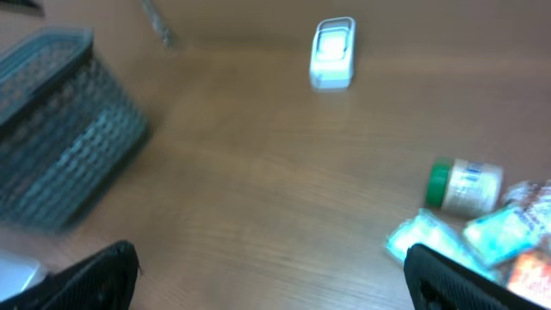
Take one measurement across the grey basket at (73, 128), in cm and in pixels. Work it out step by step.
Real span ≈ 41.7 cm
Opposite edges: (73, 30), (73, 220)
Span in the image = 220 − 30 = 190 px
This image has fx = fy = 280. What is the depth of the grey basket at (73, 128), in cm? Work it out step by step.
Depth = focal length × real span / span in the image = 280 × 41.7 / 190 = 61.5 cm
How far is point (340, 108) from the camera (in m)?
0.610
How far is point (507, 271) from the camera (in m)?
0.349
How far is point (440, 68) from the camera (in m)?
0.588
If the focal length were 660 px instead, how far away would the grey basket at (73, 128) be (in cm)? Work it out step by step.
Depth = focal length × real span / span in the image = 660 × 41.7 / 190 = 144.9 cm
